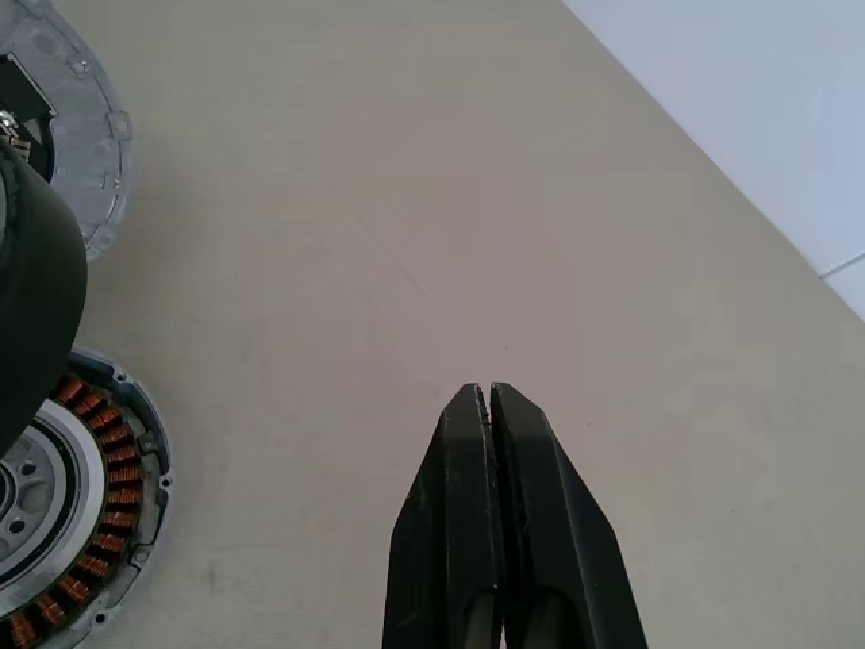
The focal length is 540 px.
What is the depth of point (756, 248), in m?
0.423
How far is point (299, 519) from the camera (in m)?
0.183
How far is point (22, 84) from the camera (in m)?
0.145
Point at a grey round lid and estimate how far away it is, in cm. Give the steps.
Pixel: (89, 134)
Endpoints: (25, 145), (110, 85)
Span in the image = √((110 − 25)² + (145 − 85)²) = 104 px
Real span ≈ 2.9 cm
Depth = focal length × real span ÷ span in the image = 540 × 2.9 ÷ 104 = 15.1 cm
